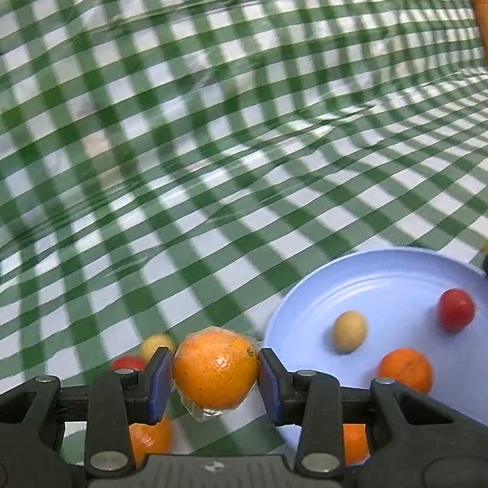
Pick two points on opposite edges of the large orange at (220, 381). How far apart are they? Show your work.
Physical size ~ 3.8 cm
Endpoints: (202, 329), (231, 410)
Size in the image = sqrt((231 - 202)**2 + (410 - 329)**2) = 86 px
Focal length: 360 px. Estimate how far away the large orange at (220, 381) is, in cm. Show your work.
Distance from the camera = focal length * physical size / size in the image = 360 * 3.8 / 86 = 15.9 cm
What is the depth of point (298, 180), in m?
0.441
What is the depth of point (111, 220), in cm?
47.0
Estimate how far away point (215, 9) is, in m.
0.462
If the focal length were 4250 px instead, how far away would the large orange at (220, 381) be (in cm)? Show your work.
Distance from the camera = focal length * physical size / size in the image = 4250 * 3.8 / 86 = 187.8 cm
